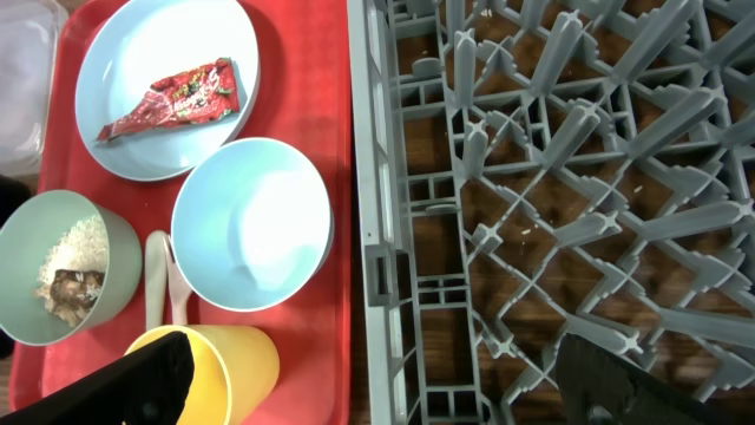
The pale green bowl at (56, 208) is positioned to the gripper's left.
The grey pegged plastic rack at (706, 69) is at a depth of 0.24 m.
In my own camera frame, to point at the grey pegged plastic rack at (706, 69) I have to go up.
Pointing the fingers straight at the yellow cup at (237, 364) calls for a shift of 0.08 m left and 0.10 m down.
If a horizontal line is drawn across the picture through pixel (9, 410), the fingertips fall above it.
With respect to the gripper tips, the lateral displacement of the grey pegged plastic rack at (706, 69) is 0.21 m right.
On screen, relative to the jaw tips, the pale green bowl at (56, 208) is higher.
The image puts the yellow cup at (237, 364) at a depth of 0.22 m.
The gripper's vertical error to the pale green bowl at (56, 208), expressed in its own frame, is 0.06 m down.
